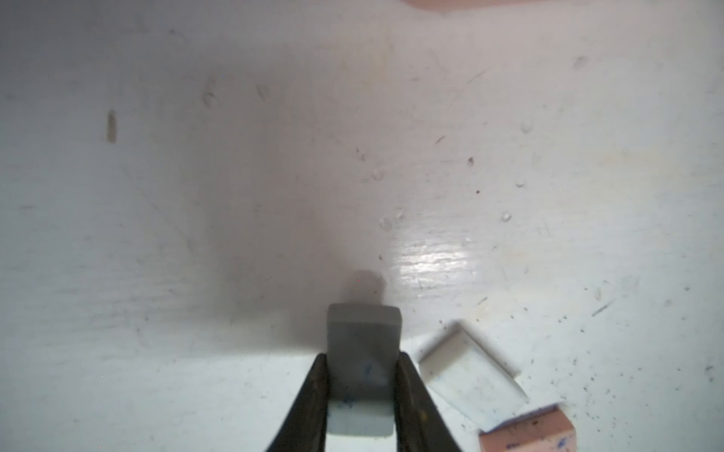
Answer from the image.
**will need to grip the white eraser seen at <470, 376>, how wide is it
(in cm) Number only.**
2.6

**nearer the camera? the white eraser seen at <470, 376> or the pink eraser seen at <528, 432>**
white eraser

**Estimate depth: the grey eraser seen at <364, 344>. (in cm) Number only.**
8.3

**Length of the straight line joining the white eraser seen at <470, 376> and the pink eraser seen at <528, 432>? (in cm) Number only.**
5.9

